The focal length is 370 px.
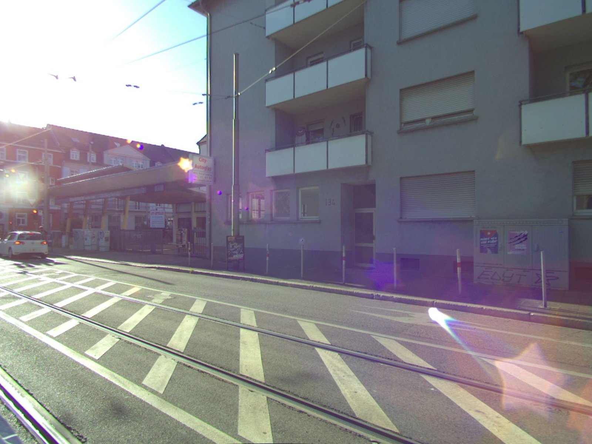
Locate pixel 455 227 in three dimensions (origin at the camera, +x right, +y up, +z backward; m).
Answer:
(4.61, -0.15, -11.05)

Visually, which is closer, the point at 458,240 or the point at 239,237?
the point at 458,240

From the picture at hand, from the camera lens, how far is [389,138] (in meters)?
12.3

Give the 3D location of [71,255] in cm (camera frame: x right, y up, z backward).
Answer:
(-1444, -207, -2289)

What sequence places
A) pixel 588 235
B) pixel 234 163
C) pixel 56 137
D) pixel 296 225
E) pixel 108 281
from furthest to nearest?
1. pixel 56 137
2. pixel 234 163
3. pixel 296 225
4. pixel 108 281
5. pixel 588 235

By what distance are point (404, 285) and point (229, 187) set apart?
983 centimetres

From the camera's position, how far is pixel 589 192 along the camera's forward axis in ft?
30.7

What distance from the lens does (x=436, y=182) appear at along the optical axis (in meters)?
11.5

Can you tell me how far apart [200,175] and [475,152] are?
1132 cm

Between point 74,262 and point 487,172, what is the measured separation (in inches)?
750

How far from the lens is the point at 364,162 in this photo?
12.4 m

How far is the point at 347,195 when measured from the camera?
13728 mm

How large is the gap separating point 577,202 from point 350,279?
19.2 feet

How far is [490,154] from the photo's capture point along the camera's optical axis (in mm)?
10495

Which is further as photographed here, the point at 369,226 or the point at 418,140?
the point at 369,226

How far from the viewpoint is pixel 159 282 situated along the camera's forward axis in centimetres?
1090

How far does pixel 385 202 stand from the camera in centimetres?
1235

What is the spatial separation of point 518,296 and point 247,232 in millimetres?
10618

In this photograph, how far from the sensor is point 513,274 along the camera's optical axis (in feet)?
31.8

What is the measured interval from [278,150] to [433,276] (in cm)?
731

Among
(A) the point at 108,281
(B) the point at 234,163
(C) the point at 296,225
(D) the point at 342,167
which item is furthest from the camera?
(B) the point at 234,163

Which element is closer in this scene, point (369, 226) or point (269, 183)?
point (369, 226)

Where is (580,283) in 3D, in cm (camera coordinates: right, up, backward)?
(680, -143, -931)
